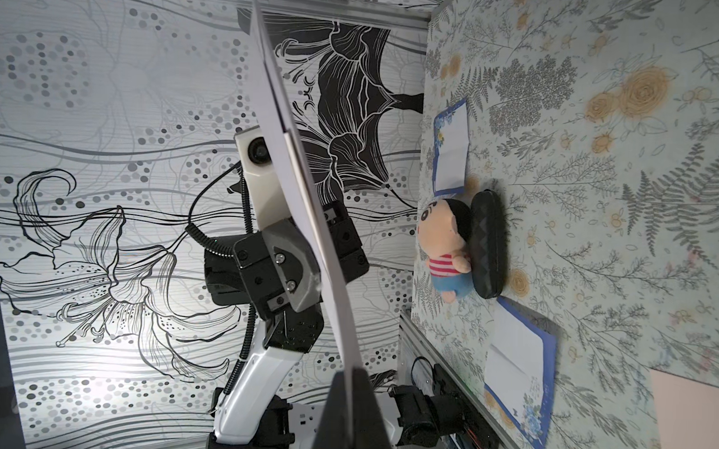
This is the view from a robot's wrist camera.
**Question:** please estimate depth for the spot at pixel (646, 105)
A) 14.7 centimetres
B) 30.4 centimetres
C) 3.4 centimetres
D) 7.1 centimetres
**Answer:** B) 30.4 centimetres

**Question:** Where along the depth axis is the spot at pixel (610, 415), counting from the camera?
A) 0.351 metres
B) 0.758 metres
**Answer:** A) 0.351 metres

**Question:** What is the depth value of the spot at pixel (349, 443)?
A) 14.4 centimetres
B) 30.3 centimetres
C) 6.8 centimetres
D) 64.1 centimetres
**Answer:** C) 6.8 centimetres

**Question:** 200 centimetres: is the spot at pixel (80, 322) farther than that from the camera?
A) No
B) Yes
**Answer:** A) No

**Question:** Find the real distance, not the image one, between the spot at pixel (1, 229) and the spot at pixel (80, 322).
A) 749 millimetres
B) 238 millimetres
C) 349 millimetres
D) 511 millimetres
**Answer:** B) 238 millimetres

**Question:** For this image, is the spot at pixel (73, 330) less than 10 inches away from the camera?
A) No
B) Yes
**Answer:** A) No

